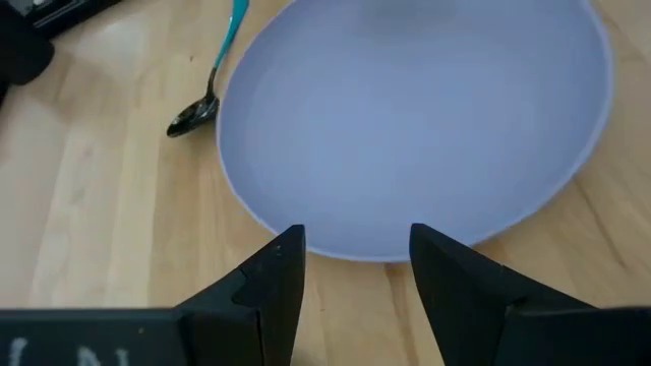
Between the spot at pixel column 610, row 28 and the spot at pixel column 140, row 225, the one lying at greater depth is the spot at pixel column 140, row 225.
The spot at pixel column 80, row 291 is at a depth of 28.8 centimeters.
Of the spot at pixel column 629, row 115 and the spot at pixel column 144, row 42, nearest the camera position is the spot at pixel column 629, row 115.
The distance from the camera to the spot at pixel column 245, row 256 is 24.6 centimeters.
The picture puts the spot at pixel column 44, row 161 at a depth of 38.9 centimeters.
